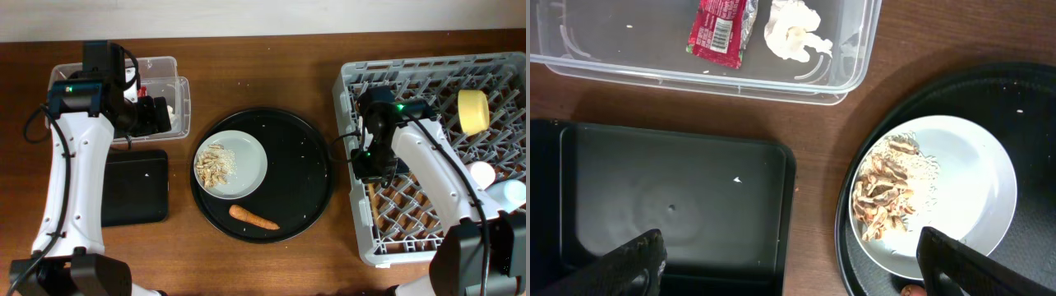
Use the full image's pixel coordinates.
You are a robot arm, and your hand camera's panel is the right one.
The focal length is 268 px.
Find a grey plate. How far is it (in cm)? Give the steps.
Position in the image: (965, 189)
Edges: (851, 224), (1011, 162)
Span in pixels = √((1011 - 851)² + (224 - 162)²) = 172 px
True span ≈ 18.4 cm
Distance from the camera = focal length × true span / span in pixels = 268 × 18.4 / 172 = 28.7 cm
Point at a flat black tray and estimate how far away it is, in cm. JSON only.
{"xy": [678, 197], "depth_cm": 30.1}
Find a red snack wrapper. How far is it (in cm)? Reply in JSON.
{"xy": [721, 24], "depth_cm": 26.2}
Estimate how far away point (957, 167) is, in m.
0.303
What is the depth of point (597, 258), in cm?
30.6
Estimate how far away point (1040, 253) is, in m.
0.323
